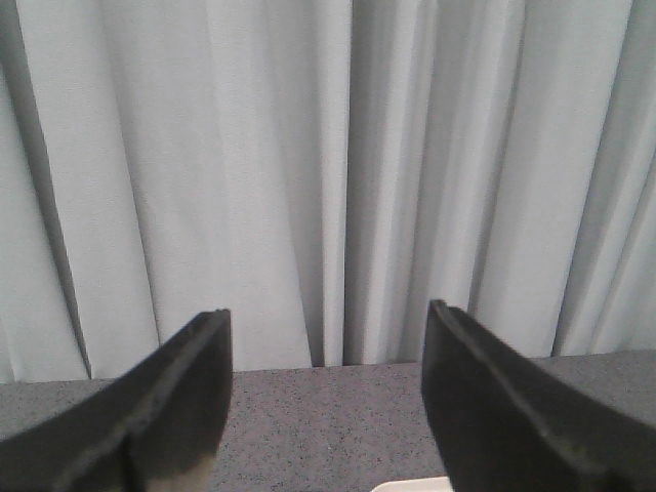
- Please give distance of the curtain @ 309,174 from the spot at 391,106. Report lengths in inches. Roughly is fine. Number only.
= 5
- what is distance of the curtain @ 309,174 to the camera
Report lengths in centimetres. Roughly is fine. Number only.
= 61
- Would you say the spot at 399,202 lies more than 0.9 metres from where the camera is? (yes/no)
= No
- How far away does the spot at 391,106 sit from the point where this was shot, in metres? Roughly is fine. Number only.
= 0.59
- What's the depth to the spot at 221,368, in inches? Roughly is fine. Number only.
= 4
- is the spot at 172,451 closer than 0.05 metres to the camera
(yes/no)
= No
